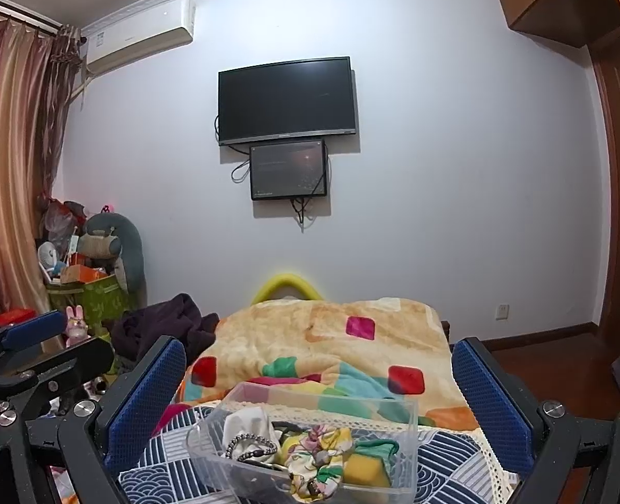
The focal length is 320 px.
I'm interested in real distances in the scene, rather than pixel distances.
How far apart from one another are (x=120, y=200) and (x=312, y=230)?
1.240 metres

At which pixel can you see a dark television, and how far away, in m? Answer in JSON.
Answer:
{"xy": [288, 100], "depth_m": 1.523}

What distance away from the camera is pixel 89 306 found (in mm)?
1388

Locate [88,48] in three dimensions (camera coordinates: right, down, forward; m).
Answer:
(-1.583, -1.444, 1.511)

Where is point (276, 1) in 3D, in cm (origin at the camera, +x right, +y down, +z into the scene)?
(-21.0, -151.6, 149.4)

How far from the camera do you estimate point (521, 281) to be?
1.607 metres

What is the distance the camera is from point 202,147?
1.674 meters

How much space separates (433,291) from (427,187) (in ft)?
1.877

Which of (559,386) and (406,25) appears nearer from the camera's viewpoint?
(559,386)

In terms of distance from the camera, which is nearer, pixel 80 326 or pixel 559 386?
pixel 80 326

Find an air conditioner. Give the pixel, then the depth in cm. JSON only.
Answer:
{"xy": [140, 32], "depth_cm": 146.2}

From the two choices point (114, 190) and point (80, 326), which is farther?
point (114, 190)

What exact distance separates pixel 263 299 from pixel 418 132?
4.047ft

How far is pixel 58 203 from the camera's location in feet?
5.248

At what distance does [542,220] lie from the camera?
1.534m

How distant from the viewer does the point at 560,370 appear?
1.316 meters

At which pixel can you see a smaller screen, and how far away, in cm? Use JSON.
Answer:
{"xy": [289, 171], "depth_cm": 157.4}

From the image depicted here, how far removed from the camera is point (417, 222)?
162.1 cm

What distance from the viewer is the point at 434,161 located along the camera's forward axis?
1561 mm

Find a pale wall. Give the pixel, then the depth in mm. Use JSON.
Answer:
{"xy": [430, 168], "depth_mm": 1570}

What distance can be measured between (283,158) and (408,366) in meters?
1.196
